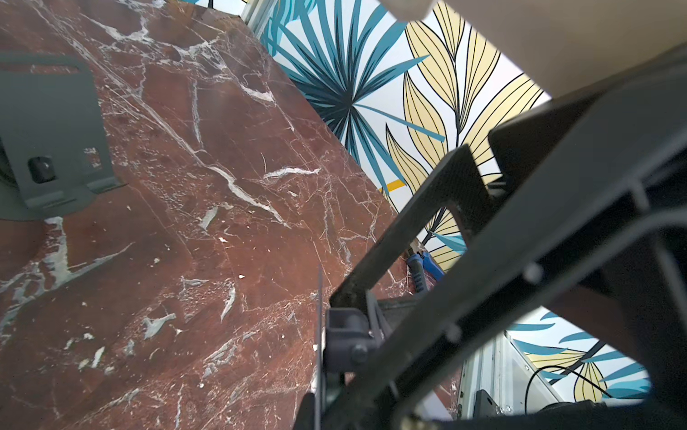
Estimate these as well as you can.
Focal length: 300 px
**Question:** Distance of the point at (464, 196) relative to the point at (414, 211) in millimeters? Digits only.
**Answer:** 20

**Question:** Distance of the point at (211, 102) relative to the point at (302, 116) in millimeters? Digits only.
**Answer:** 186

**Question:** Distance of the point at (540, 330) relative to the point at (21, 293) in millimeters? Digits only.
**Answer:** 745

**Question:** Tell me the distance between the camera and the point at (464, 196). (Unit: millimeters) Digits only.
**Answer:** 120

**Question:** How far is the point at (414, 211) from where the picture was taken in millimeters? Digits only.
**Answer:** 119

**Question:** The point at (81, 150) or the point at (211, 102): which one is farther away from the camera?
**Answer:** point at (211, 102)

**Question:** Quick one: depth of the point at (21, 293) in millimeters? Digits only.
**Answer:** 181

